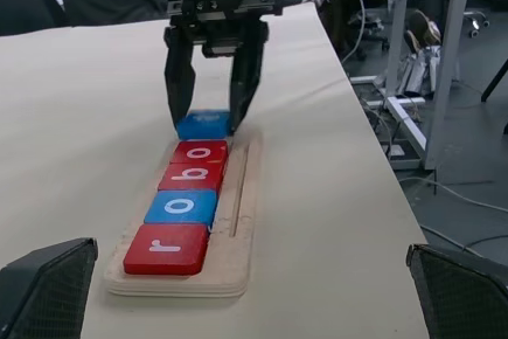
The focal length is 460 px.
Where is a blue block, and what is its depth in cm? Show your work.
Position in the image: (174, 207)
Edge pixels: (151, 205), (214, 208)
Size in pixels = √((214 − 151)² + (208 − 205)²) = 63 px
True size ≈ 3.1 cm
Distance from the camera = focal length × true size / size in pixels = 460 × 3.1 / 63 = 22.6 cm
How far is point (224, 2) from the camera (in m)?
0.287
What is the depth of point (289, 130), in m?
0.319
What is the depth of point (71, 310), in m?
0.085
